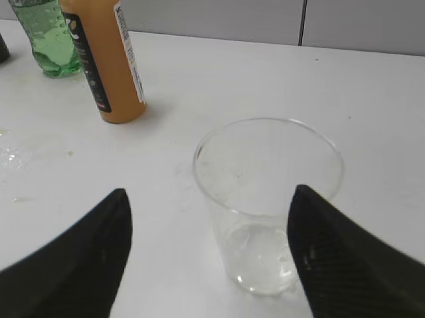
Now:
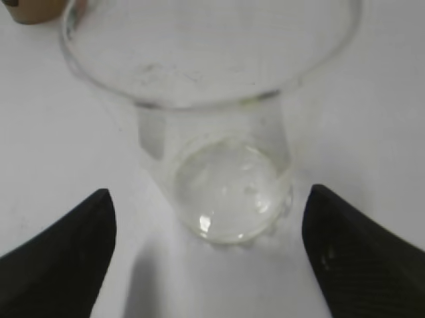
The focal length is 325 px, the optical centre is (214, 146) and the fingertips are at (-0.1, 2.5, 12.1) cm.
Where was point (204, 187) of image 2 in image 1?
[246, 252]
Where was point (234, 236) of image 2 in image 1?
[266, 289]
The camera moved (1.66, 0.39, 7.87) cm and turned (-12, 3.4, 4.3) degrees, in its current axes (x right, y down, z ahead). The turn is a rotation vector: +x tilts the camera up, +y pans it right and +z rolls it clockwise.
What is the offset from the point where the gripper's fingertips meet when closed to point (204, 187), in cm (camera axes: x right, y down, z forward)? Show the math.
Match in image 1: (246, 252)
Lens distortion: small
With the camera's turn undone = (246, 252) rotated by (12, -3.4, -4.3) degrees = (231, 178)
Parallax in x = 231 − 204 = 27 px
Pixels from centre = 231 − 214 = 17 px
Depth = (focal length × move right − pixels from centre × move ahead) ÷ parallax = (325 × 1.66 − 17 × 7.87) ÷ 27 = (539.5 − 133.79) ÷ 27 = 405.71 ÷ 27 = 15.0 cm
Right of the camera = (x − centre x) × depth ÷ focal length = (204 − 214) × 15.0 ÷ 325 = -0.5 cm
Down from the camera = (y − centre y) × depth ÷ focal length = (187 − 146) × 15.0 ÷ 325 = 1.9 cm
Offset = (right, down, depth) − fingertips = (-0.5, 1.9, 15.0) − (-0.1, 2.5, 12.1) = (-0.4, -0.6, 2.9) cm
Between the fingers? no
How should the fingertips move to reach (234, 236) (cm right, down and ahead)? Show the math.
Match in image 1: (266, 289)
Lens distortion: small
With the camera's turn undone = (266, 289) rotated by (12, -3.4, -4.3) degrees = (251, 210)
Parallax in y = 210 − 236 = -26 px
Pixels from centre = 210 − 146 = 64 px
Depth = (focal length × move down − pixels from centre × move ahead) ÷ parallax = (325 × 0.39 − 64 × 7.87) ÷ (-26) = (126.75 − 503.68) ÷ (-26) = -376.93 ÷ (-26) = 14.5 cm
Right of the camera = (x − centre x) × depth ÷ focal length = (234 − 214) × 14.5 ÷ 325 = 0.9 cm
Down from the camera = (y − centre y) × depth ÷ focal length = (236 − 146) × 14.5 ÷ 325 = 4.0 cm
Offset = (right, down, depth) − fingertips = (0.9, 4.0, 14.5) − (-0.1, 2.5, 12.1) = (1.0, 1.5, 2.4) cm
Between the fingers? no
